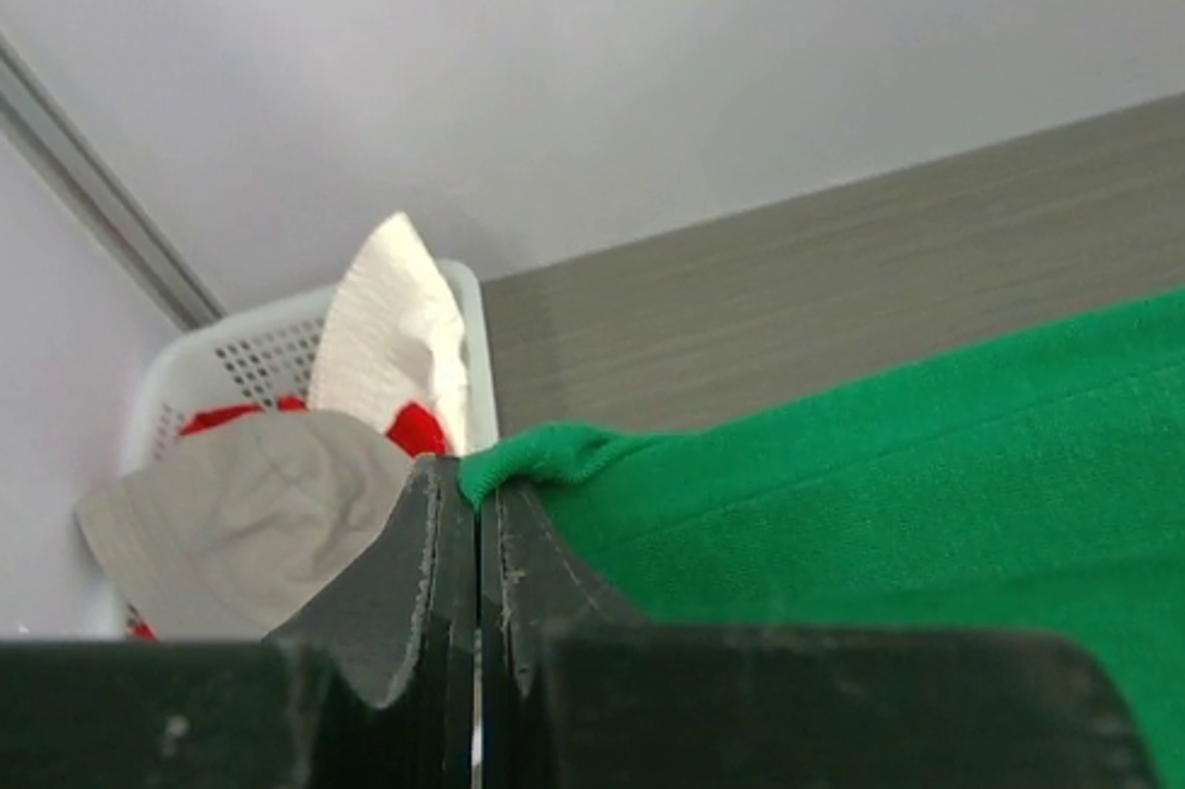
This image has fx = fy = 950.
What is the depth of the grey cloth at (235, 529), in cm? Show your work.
True span ~ 18.8 cm
Endpoints: (124, 596), (386, 440)
Span in the image = sqrt((386 - 124)**2 + (596 - 440)**2) = 305 px
Distance = focal length * true span / span in the image = 950 * 18.8 / 305 = 58.6 cm
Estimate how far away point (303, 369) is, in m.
0.730
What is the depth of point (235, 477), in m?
0.569
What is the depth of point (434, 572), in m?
0.096
